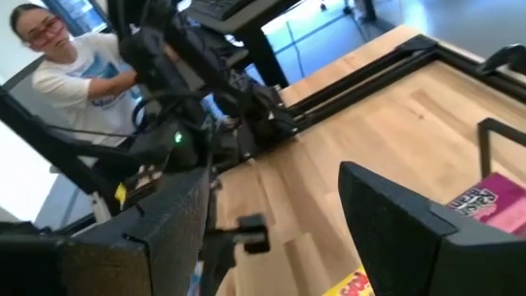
How far do the fingertips need to slide left or right to match up with the yellow cereal box near (358, 281)?
Answer: Right by 7.4 cm.
How far do the fingertips need to slide left or right to match up with the pink Raisin Bran cereal box near (497, 202)?
Answer: Right by 17.1 cm.
what is distance of the yellow cereal box near (358, 281) to the camera
Answer: Around 23.0 cm.
